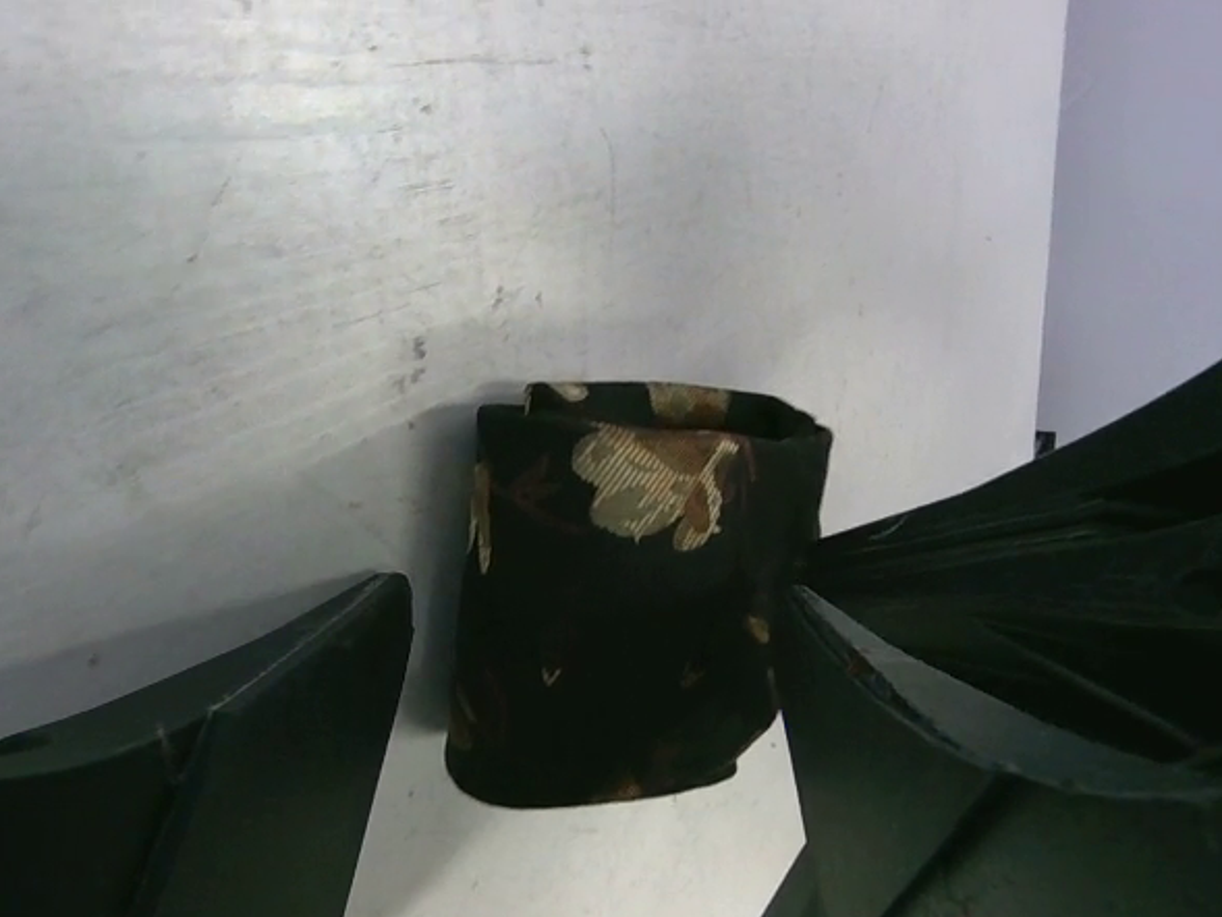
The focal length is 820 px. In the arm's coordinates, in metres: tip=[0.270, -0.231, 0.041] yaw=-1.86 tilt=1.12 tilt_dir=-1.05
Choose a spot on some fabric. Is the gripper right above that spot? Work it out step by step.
Fabric: pixel (644, 515)
Where the gripper would land: (586, 599)
Offset right in the image ~ -0.005 m (as if seen from straight overhead; perspective puts the point's pixel right of the landing spot)
Offset up in the image ~ 0.018 m
Image right, in the arm's axes = (cos(yaw), sin(yaw)) = (cos(-1.86), sin(-1.86)) = (-0.285, -0.958)
Image up, in the arm's axes = (-sin(yaw), cos(yaw)) = (0.958, -0.285)
Move = offset right * image right + offset up * image up = -0.005 * (-0.285, -0.958) + 0.018 * (0.958, -0.285) = (0.019, 0.000) m
Target = tip + move = (0.270, -0.231) + (0.019, 0.000) = (0.289, -0.231) m
Distance to move = sqrt(0.019**2 + 0.000**2) = 0.019 m
Lined up (within 0.02 m)? 0.019 < 0.02, so yes
